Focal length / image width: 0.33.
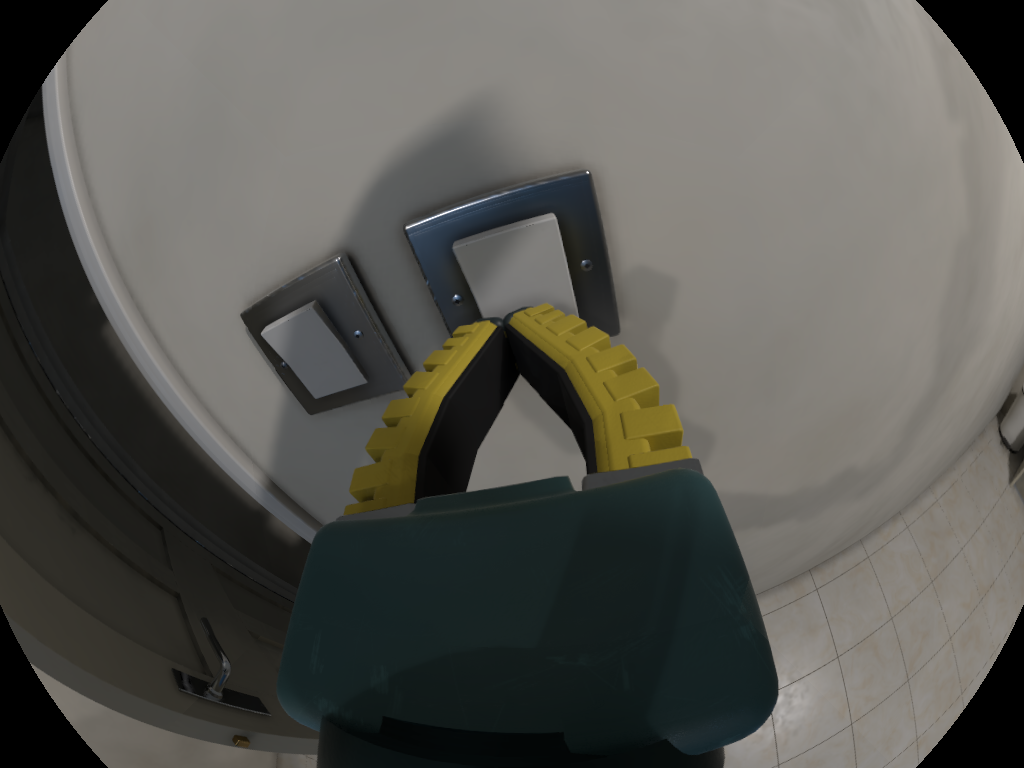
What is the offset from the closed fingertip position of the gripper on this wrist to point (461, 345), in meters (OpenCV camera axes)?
(-0.018, 0.002, -0.020)

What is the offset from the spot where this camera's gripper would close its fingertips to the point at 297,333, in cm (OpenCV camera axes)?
(-11.4, -1.1, 1.2)

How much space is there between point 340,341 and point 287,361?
0.042 m

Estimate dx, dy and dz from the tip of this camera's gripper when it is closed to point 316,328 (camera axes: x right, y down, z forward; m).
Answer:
(-0.100, -0.012, 0.011)

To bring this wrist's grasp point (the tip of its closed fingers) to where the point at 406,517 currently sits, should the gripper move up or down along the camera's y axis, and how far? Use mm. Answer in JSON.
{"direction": "down", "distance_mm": 41}

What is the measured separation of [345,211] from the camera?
0.132 m

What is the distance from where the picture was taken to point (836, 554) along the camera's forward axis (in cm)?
74.0

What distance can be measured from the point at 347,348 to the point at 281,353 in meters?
0.043

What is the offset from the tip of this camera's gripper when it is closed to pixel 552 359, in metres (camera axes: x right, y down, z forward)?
(0.012, 0.009, -0.039)

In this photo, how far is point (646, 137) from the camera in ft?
0.370

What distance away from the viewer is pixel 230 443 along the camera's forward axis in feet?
0.765

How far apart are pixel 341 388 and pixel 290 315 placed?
54 millimetres

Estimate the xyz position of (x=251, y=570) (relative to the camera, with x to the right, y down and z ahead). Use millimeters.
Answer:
(-892, 639, 779)

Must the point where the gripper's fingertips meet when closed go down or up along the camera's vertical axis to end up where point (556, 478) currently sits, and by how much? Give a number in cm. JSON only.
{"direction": "down", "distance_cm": 3.3}

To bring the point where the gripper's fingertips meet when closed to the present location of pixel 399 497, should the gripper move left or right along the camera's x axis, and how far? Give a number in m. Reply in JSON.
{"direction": "left", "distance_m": 0.027}

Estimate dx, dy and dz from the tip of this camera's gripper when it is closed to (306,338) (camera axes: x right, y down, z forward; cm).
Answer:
(-10.9, -0.8, 1.5)

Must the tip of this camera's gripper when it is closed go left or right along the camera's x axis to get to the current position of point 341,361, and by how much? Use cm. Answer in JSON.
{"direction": "left", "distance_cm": 9.4}

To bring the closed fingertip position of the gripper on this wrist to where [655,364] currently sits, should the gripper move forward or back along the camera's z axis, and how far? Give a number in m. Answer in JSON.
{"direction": "forward", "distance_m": 0.051}

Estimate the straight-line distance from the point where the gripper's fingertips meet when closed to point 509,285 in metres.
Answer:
0.028

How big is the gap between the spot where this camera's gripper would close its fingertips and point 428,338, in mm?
60
